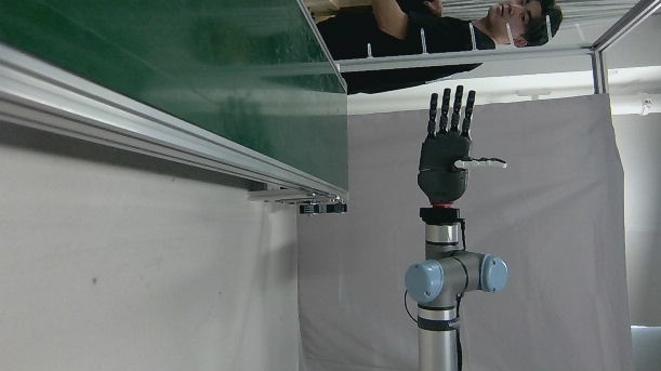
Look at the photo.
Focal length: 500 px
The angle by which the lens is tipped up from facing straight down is 81 degrees.
